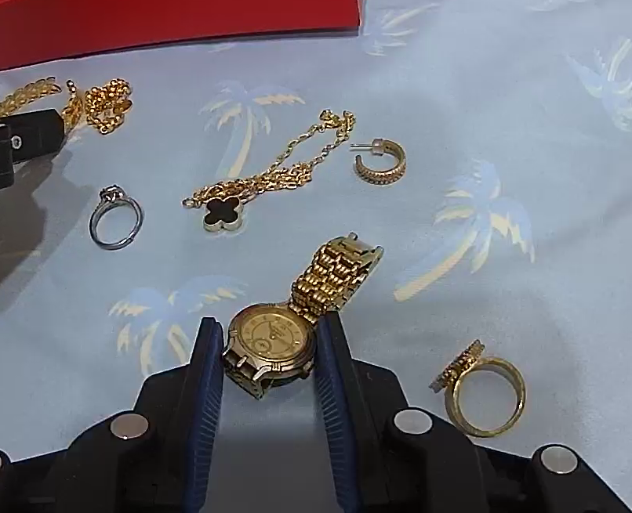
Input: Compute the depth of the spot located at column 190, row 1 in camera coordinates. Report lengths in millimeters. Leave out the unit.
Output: 193
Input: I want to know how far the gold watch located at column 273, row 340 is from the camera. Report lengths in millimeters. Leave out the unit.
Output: 124
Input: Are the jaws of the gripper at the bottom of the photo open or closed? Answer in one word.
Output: Open
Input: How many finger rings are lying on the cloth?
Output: Two rings
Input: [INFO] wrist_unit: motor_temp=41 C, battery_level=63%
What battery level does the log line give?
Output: 63%
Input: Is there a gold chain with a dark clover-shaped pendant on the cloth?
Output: Yes, a gold chain with a dark clover-shaped pendant is on the cloth.
